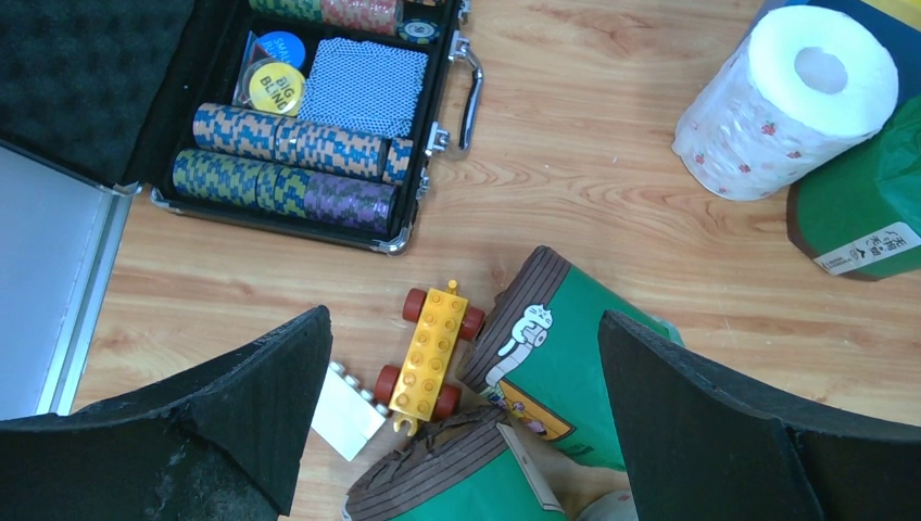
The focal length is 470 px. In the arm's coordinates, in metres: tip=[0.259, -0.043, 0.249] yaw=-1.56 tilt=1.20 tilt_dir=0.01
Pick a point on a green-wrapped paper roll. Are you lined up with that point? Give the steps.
Green-wrapped paper roll: at (565, 370)
Going straight down, the gripper lands at: (457, 369)
Error right in the image: about 0.065 m
Error up in the image: about -0.003 m
Image right, in the arm's axes = (cos(yaw), sin(yaw)) = (cos(-1.56), sin(-1.56)) = (0.011, -1.000)
Image up, in the arm's axes = (-sin(yaw), cos(yaw)) = (1.000, 0.011)
Move = error right * image right + error up * image up = 0.065 * (0.011, -1.000) + (-0.003) * (1.000, 0.011) = (-0.002, -0.065) m
Target = tip + move = (0.259, -0.043) + (-0.002, -0.065) = (0.257, -0.108) m
Length of the move = sqrt((-0.002)^2 + (-0.065)^2) = 0.065 m
Lined up (within 0.02 m)? 0.065 >= 0.02, so no
